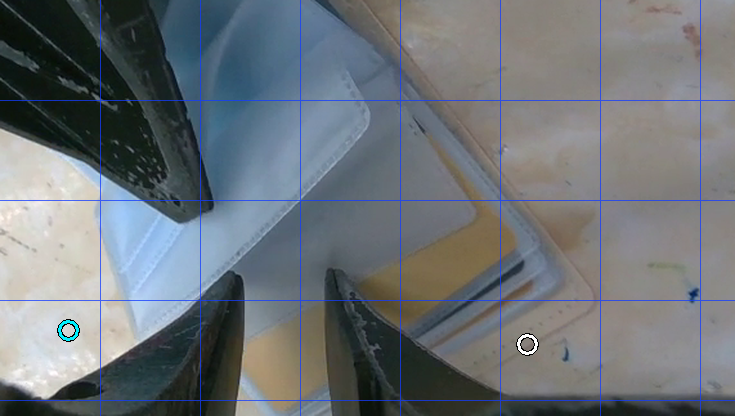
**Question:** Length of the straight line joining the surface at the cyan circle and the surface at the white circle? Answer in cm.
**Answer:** It's about 15.9 cm.

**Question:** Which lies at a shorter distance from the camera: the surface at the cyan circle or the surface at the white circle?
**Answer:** Looks like the surface at the white circle.

